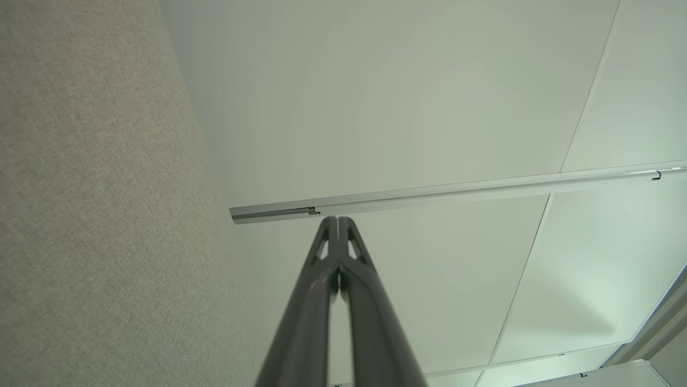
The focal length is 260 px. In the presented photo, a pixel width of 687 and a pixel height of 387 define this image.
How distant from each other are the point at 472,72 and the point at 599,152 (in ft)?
1.69

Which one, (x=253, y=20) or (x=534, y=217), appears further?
(x=534, y=217)

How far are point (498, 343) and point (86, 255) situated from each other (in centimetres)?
146.4

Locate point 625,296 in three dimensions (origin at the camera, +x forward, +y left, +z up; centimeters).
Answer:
(106.7, -122.0, -39.9)

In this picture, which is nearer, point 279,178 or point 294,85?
point 294,85

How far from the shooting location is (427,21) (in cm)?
56.5

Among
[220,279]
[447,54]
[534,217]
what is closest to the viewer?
[220,279]

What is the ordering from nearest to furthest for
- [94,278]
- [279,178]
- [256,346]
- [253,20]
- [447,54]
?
[94,278], [256,346], [253,20], [447,54], [279,178]

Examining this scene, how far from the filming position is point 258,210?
0.77 meters

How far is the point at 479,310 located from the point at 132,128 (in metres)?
1.25

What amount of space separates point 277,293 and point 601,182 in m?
1.15

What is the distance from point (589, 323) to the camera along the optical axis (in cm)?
115.1

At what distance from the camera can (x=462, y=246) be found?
907mm

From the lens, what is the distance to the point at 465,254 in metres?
0.93

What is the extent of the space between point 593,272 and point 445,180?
0.85m

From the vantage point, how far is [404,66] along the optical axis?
607 millimetres

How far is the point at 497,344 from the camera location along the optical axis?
1179 mm

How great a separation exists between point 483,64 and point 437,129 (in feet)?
0.59

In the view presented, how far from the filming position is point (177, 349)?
240 mm

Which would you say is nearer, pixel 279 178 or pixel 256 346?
pixel 256 346

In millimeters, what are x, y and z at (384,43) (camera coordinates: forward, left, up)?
(579, -92, 359)

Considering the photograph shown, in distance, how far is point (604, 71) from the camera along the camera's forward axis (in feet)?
2.12

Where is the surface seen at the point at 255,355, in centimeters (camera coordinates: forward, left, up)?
(44.3, 15.0, -25.9)
